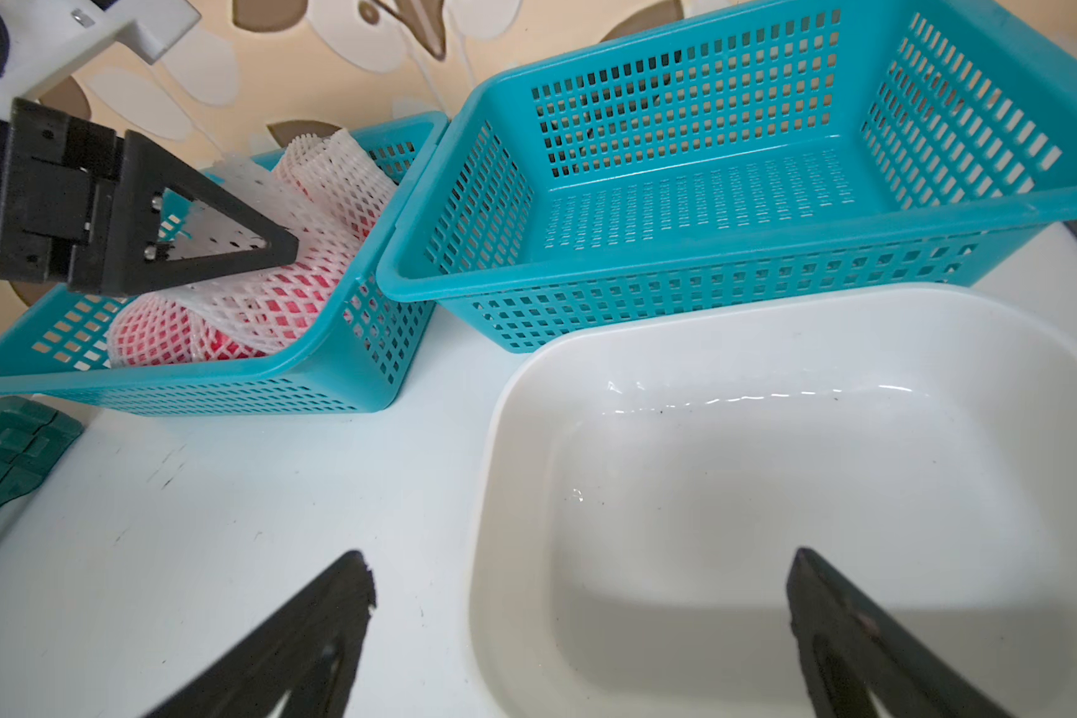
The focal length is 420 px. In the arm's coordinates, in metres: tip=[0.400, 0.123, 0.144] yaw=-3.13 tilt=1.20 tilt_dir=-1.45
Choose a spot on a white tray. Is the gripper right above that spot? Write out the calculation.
White tray: at (895, 427)
Going straight down, the gripper lands at: (652, 656)
Error right in the image ≈ 0.136 m
Error up in the image ≈ 0.086 m
Image right, in the arm's axes = (cos(yaw), sin(yaw)) = (cos(-3.13), sin(-3.13)) = (-1.000, -0.012)
Image up, in the arm's axes = (-sin(yaw), cos(yaw)) = (0.012, -1.000)
Move = error right × image right + error up × image up = 0.136 × (-1.000, -0.012) + 0.086 × (0.012, -1.000) = (-0.135, -0.088) m
Goal = tip + move = (0.400, 0.123) + (-0.135, -0.088) = (0.265, 0.035) m
Length of the move = √((-0.135)² + (-0.088)²) = 0.161 m
Lined up (within 0.02 m)? 0.161 ≥ 0.02, so no
